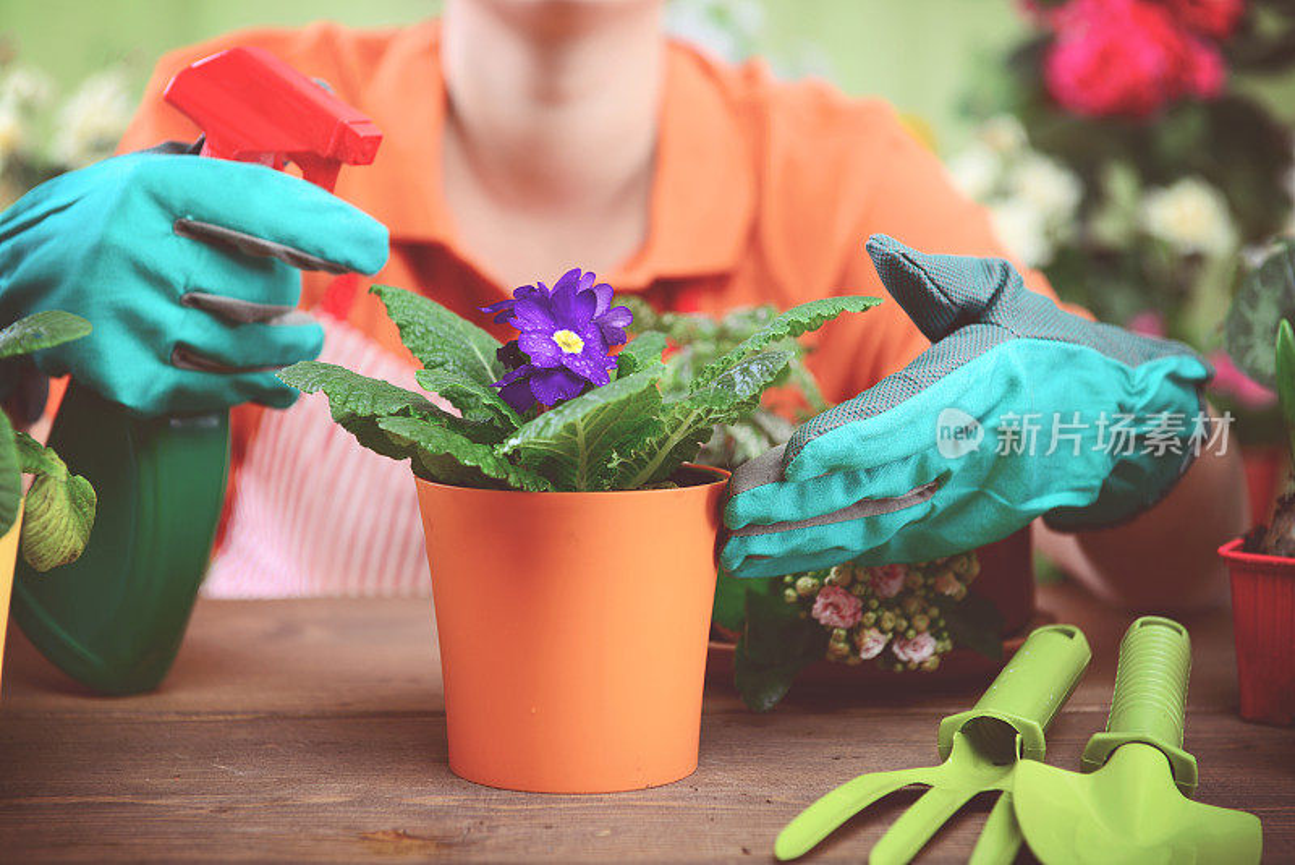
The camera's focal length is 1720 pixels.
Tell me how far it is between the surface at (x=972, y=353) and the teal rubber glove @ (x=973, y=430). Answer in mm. 28
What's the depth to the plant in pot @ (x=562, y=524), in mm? 550
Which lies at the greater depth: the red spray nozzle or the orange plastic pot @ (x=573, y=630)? red spray nozzle
